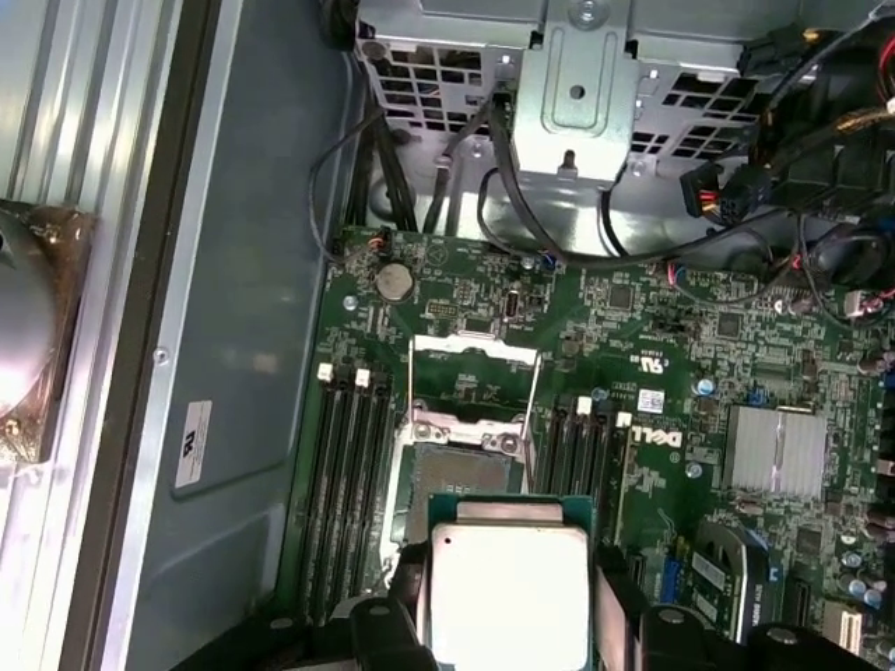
> At which pixel can you see the silver heat sink, and how far away, in m?
<776, 448>, 0.278 m
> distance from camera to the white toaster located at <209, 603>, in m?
I'd need a view that shows the white toaster, and this one doesn't.
